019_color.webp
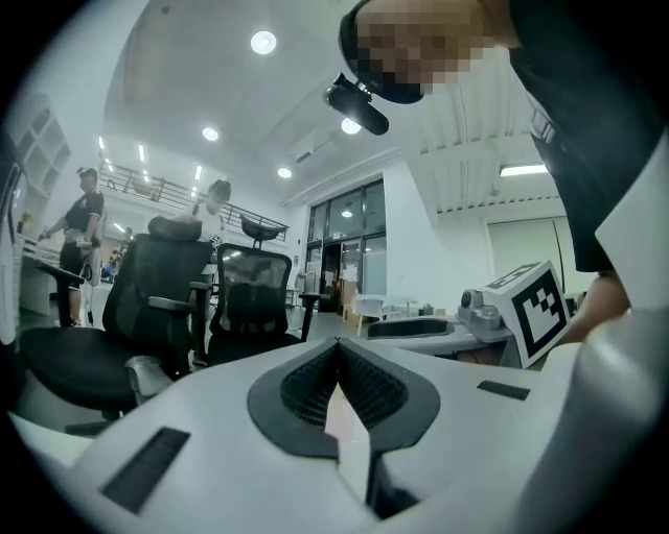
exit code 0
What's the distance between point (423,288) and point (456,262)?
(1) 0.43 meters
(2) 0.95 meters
(2)
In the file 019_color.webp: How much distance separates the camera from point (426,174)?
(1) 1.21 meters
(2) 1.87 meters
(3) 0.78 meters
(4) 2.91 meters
(2)
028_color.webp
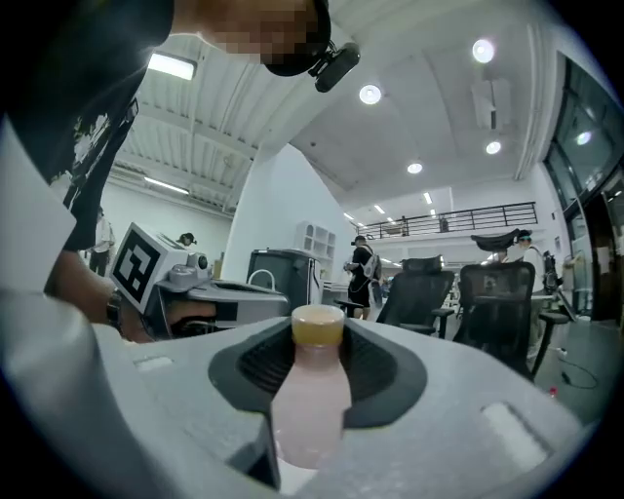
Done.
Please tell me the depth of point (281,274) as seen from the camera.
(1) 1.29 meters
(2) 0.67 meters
(1)
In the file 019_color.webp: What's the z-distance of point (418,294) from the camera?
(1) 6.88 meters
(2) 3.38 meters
(2)
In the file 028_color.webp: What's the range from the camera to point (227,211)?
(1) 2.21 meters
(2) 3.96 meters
(2)
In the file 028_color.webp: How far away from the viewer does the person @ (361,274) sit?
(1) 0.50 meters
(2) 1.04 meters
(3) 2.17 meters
(3)
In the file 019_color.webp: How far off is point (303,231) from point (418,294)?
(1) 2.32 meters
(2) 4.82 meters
(2)
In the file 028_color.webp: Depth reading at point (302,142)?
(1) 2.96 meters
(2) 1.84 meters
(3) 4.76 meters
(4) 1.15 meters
(3)
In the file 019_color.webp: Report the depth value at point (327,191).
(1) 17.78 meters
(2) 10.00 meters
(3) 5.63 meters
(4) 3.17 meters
(3)
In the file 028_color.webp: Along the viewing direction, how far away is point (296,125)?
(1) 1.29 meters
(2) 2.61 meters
(1)
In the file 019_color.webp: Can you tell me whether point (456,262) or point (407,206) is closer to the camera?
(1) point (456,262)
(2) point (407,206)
(1)
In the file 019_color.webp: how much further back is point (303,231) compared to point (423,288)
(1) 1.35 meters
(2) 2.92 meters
(2)
